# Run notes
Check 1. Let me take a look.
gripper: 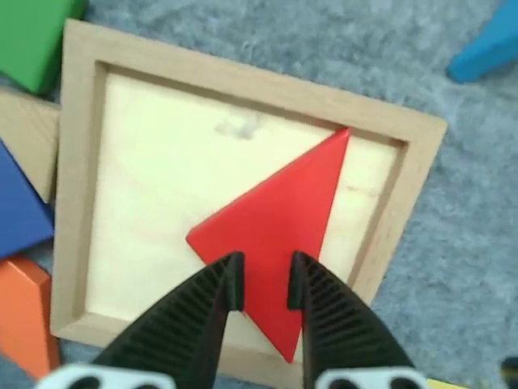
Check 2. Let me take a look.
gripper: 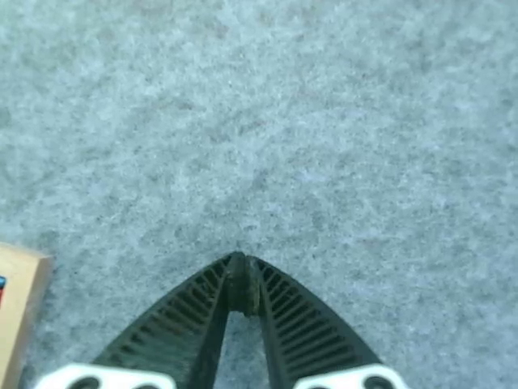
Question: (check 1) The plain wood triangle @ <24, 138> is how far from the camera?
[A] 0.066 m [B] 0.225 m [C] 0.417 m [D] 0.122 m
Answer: D

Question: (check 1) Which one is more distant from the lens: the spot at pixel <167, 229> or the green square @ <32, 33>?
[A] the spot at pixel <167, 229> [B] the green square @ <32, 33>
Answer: A

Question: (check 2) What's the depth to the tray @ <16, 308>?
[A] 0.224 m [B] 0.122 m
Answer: B

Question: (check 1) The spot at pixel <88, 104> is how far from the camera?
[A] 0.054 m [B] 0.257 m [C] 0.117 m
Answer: C

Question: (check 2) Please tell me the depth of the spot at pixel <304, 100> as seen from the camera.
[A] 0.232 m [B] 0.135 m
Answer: B

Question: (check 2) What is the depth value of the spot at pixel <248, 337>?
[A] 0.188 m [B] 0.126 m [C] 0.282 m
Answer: B

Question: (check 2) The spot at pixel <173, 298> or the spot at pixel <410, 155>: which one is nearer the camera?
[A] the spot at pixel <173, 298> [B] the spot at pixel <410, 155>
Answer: A

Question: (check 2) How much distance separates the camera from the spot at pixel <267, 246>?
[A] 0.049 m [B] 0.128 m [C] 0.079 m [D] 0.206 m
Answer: B

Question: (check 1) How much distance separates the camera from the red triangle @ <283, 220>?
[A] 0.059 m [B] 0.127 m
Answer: B

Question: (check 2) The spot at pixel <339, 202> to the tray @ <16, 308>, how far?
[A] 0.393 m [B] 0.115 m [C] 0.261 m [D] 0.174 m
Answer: B

